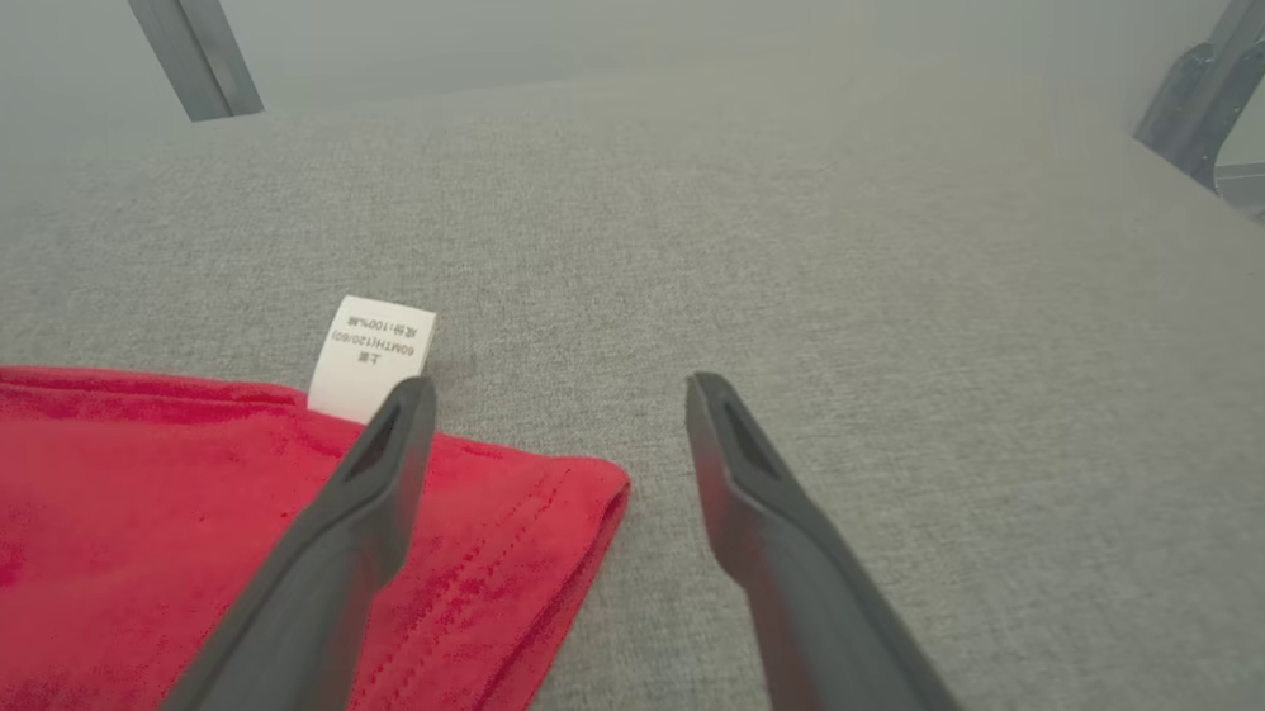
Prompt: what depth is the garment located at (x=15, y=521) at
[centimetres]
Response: 13.3cm

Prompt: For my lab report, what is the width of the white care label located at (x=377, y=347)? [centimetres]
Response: 2.5cm

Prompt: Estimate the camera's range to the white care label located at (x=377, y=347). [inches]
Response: 6.1in

